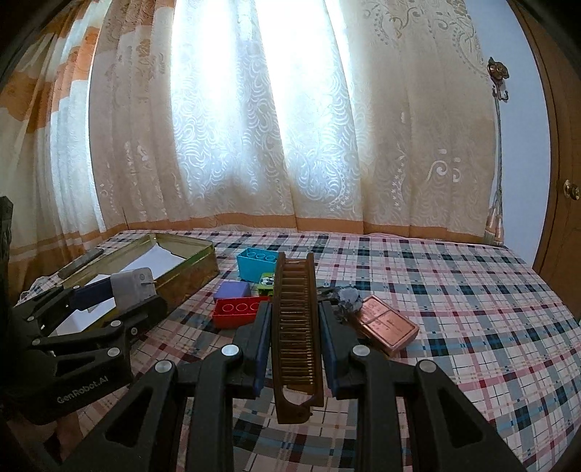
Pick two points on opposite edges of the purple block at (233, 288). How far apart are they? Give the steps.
Physical span ≈ 4.4 cm
Edges: (216, 290), (250, 287)
Span in the image = √((250 - 216)² + (290 - 287)²) = 34 px
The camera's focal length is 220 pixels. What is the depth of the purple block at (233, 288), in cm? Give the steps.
Depth = focal length · physical span / span in the image = 220 · 4.4 / 34 = 28.5 cm
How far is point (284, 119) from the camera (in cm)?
38.9
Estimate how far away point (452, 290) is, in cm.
25.9
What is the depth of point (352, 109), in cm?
35.2
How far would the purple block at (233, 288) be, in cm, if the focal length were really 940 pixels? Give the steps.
Depth = focal length · physical span / span in the image = 940 · 4.4 / 34 = 121.6 cm
